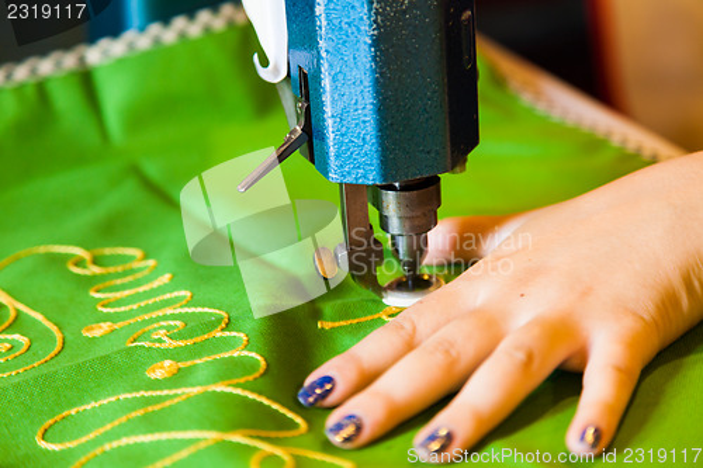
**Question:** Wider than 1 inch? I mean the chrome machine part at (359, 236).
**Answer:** No

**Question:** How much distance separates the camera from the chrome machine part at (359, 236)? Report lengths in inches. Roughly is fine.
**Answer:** 18 inches

